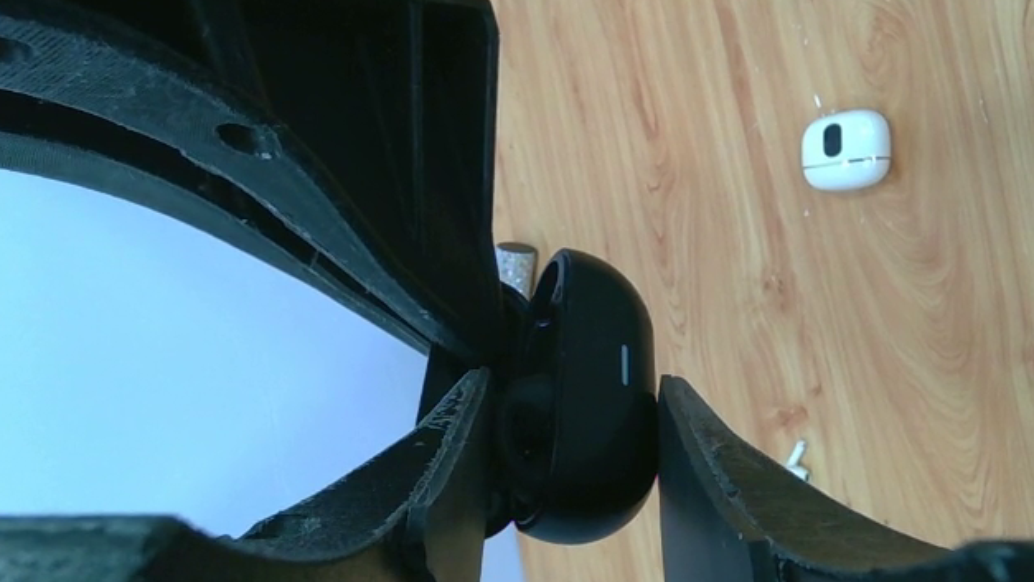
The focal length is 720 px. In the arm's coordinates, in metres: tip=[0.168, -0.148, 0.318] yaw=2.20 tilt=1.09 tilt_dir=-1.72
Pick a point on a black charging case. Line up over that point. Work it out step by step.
Black charging case: at (594, 348)
Spot straight below the gripper: (578, 388)
Gap right in the picture ≈ 0.003 m
Gap up in the picture ≈ 0.009 m
Picture right, in the arm's axes = (cos(yaw), sin(yaw)) = (cos(2.20), sin(2.20)) = (-0.589, 0.808)
Picture up, in the arm's axes = (-sin(yaw), cos(yaw)) = (-0.808, -0.589)
Move = gap right × picture right + gap up × picture up = 0.003 × (-0.589, 0.808) + 0.009 × (-0.808, -0.589) = (-0.009, -0.003) m
New position = tip + move = (0.168, -0.148) + (-0.009, -0.003) = (0.159, -0.151) m
Distance to move = √((-0.009)² + (-0.003)²) = 0.009 m
Lined up before moving (within 0.02 m)? 0.009 < 0.02, so yes
